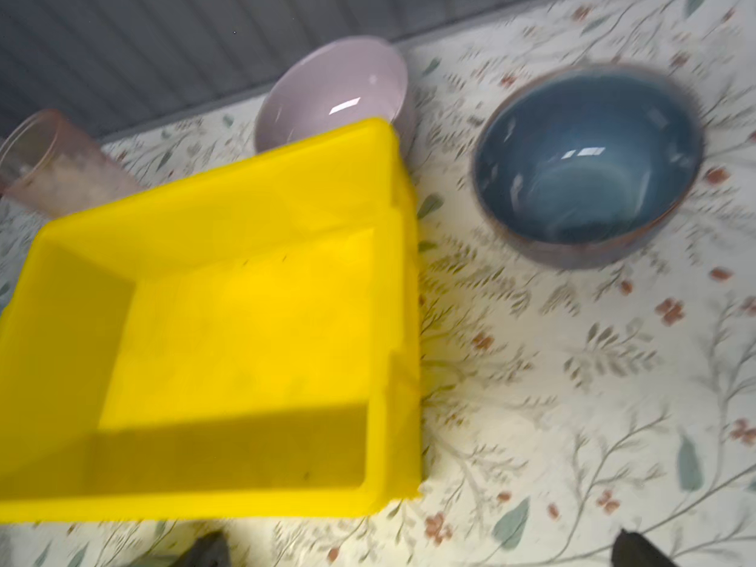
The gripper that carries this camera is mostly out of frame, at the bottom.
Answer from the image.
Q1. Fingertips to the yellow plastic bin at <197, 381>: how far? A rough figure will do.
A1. 14 in

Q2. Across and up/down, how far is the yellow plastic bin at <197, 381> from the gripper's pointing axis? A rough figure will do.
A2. left by 8 in, then down by 5 in

